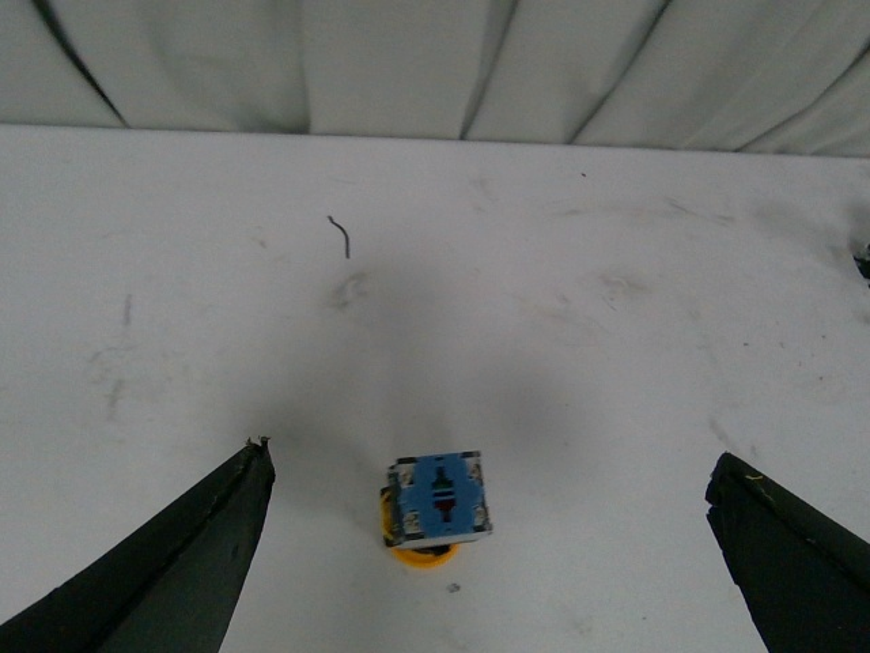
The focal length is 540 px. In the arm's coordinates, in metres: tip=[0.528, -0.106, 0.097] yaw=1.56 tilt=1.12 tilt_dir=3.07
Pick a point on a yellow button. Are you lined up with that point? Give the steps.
Yellow button: at (439, 502)
Spot straight below the gripper: (400, 593)
Offset right in the picture ≈ 0.006 m
Offset up in the picture ≈ 0.019 m
Picture right, in the arm's axes = (cos(yaw), sin(yaw)) = (cos(1.56), sin(1.56)) = (0.011, 1.000)
Picture up, in the arm's axes = (-sin(yaw), cos(yaw)) = (-1.000, 0.011)
Move = offset right × picture right + offset up × picture up = 0.006 × (0.011, 1.000) + 0.019 × (-1.000, 0.011) = (-0.019, 0.006) m
New position = tip + move = (0.528, -0.106) + (-0.019, 0.006) = (0.509, -0.100) m
Distance to move = √((-0.019)² + 0.006²) = 0.01992 m
Lined up (within 0.02 m)? 0.01992 < 0.02, so yes
